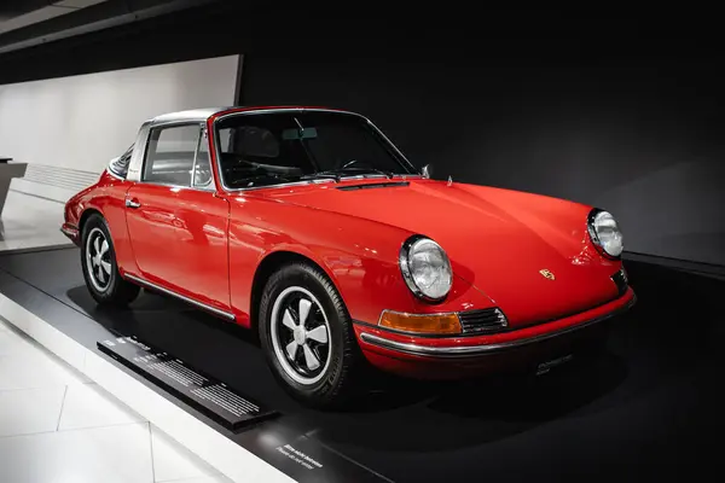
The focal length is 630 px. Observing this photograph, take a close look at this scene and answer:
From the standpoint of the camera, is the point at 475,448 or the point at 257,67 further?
the point at 257,67

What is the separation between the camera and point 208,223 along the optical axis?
9.45ft

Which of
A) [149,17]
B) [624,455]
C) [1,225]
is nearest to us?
[624,455]

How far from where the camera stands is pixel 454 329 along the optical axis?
210 cm

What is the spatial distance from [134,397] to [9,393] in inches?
29.2

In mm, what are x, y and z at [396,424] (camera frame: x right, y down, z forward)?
(125, 665, 2303)

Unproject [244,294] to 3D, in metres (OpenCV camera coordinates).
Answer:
(-0.50, 0.22, 2.71)

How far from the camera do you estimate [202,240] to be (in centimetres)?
292

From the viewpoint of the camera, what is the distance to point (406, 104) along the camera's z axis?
5938 mm

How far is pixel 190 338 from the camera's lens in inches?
129

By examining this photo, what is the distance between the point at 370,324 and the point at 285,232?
1.80 feet

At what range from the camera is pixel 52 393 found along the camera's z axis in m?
3.07

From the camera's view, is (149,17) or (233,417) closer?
(233,417)

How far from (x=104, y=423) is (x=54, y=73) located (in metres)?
11.0

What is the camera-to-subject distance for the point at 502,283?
2242mm

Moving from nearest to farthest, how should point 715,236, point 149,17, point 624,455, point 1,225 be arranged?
point 624,455
point 715,236
point 1,225
point 149,17

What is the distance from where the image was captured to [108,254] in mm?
3820

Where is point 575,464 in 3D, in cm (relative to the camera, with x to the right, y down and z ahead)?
(67, 70, 200)

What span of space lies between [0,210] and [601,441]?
7272 mm

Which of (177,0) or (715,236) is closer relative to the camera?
(715,236)

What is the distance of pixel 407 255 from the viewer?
2146 mm

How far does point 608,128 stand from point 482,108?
107cm

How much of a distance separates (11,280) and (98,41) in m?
6.99
